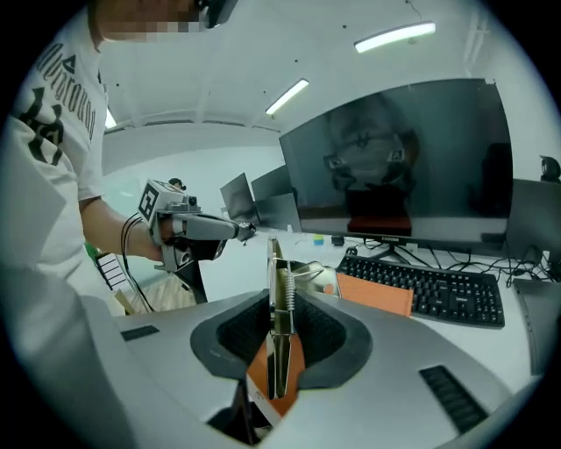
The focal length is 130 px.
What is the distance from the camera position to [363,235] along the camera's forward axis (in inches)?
13.83

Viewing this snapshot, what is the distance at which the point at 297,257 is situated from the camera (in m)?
0.533

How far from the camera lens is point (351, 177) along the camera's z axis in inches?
12.53

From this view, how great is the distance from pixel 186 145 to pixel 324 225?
3.824m

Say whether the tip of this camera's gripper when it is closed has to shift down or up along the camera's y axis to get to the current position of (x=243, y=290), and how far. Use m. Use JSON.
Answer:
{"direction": "down", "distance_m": 0.175}

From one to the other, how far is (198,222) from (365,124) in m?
0.396

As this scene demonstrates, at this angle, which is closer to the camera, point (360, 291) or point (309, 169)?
point (360, 291)

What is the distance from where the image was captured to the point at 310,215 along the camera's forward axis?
1.559 ft

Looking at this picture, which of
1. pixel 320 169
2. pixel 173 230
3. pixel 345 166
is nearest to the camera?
pixel 173 230

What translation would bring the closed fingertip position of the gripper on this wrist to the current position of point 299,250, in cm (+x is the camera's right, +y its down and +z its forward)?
(8.2, 6.7, 48.7)

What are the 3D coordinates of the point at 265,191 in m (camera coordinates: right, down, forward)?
(-0.171, -0.313, 1.248)

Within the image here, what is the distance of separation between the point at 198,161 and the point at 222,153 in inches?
27.05

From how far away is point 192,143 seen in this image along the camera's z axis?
263.6 centimetres

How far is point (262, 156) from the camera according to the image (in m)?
3.895

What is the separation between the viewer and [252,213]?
97.2 cm

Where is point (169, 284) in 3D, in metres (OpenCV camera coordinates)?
(-2.078, 1.111, 1.861)

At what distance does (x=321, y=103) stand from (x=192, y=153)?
11.867 feet

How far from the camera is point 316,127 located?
0.323 meters

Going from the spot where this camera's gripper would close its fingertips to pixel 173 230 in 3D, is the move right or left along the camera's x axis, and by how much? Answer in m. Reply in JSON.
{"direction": "left", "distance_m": 0.166}

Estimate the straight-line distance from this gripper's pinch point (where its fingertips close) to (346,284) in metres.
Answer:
0.223

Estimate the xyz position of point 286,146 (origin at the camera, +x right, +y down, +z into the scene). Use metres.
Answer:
(0.011, -0.270, 0.425)

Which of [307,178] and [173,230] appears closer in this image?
[173,230]

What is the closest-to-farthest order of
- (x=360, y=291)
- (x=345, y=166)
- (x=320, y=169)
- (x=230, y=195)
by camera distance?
1. (x=360, y=291)
2. (x=345, y=166)
3. (x=320, y=169)
4. (x=230, y=195)

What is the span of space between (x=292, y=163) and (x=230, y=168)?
3432mm

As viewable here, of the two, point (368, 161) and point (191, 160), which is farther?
point (191, 160)

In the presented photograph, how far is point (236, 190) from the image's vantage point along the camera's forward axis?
1.020m

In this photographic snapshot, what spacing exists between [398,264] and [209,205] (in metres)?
3.454
